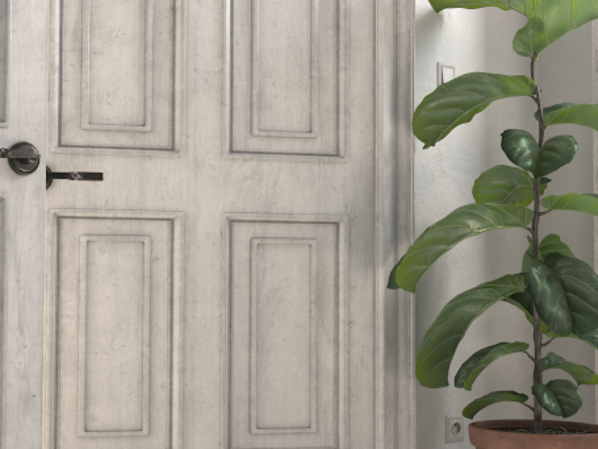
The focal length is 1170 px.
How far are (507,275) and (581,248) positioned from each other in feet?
1.85

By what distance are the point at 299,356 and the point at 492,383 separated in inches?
28.0

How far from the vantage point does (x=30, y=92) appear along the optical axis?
9.02ft

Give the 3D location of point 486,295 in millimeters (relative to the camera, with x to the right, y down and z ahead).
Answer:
(526, 200, 3334)

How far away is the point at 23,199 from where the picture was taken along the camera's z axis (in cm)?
272

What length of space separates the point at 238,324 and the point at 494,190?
869mm

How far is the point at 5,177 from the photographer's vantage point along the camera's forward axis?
270cm

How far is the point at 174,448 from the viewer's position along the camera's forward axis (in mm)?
3243

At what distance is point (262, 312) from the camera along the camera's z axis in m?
3.35

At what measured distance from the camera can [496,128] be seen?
3.79m

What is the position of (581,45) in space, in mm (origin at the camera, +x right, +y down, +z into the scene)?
(892, -567, 3801)

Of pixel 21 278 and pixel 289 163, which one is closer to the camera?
pixel 21 278

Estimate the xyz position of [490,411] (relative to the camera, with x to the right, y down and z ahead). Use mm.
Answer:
(600, 587, 3718)

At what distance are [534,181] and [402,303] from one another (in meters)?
0.51

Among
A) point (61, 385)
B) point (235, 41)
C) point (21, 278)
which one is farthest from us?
point (235, 41)

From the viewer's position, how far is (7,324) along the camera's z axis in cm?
268

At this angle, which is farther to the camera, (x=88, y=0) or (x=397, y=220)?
(x=397, y=220)

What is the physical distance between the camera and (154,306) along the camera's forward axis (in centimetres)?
326

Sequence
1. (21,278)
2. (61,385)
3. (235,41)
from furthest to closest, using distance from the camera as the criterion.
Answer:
(235,41)
(61,385)
(21,278)

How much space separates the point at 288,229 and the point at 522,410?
1.04 metres

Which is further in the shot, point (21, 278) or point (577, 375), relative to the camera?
point (577, 375)

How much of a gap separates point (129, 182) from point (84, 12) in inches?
19.4

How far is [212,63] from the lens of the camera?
333 cm
